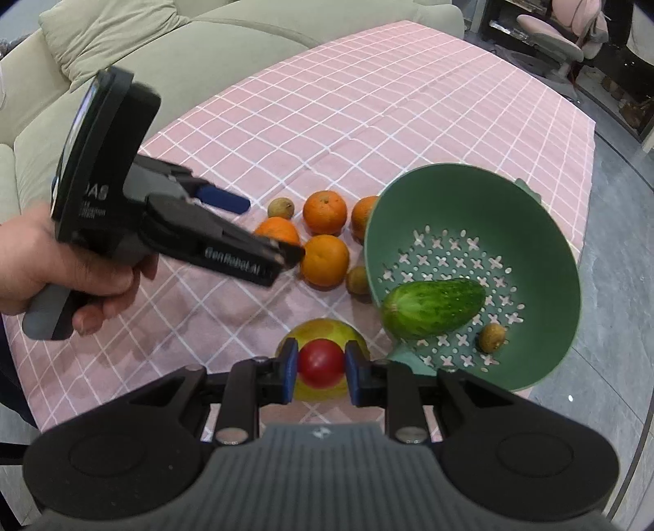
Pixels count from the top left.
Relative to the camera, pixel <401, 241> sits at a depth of 11.3 inches.
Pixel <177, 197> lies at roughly 6.8 inches from the camera.
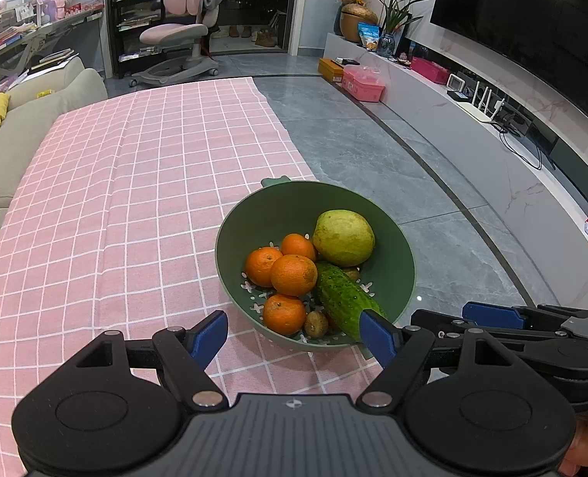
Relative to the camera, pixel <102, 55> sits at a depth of 64.8 inches.
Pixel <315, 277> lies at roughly 11.0 inches from the camera.
